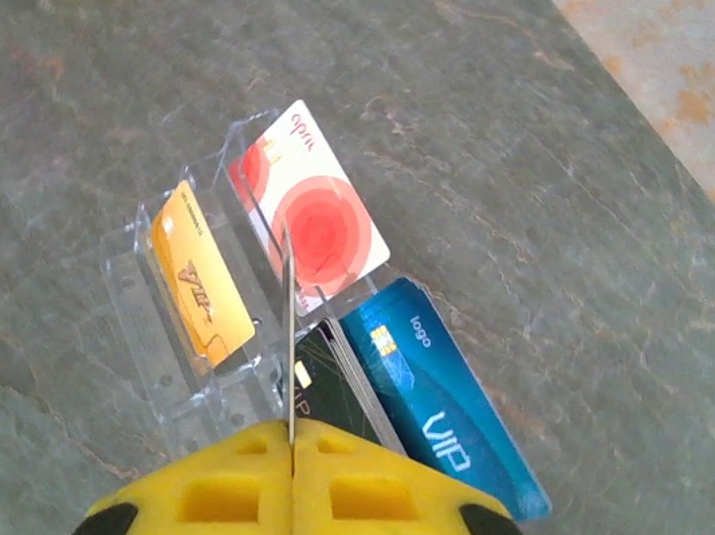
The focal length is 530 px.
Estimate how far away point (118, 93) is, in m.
0.357
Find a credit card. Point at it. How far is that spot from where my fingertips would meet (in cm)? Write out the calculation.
Where the fingertips would meet: at (298, 446), depth ≈ 9.3 cm
Credit card: at (203, 290), depth ≈ 25.6 cm
Ahead = object depth - fingertip depth = 25.6 - 9.3 = 16.3 cm
Right of the fingertips ≈ -4.6 cm
Down from the fingertips ≈ -1.5 cm
Straight-line distance = √(ahead² + right² + down²) = √(16.3² + (-4.6)² + (-1.5)²) = 17.0 cm
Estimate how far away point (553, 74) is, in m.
0.436
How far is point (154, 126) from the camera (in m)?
0.351
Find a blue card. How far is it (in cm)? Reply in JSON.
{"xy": [447, 424], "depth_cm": 19.1}
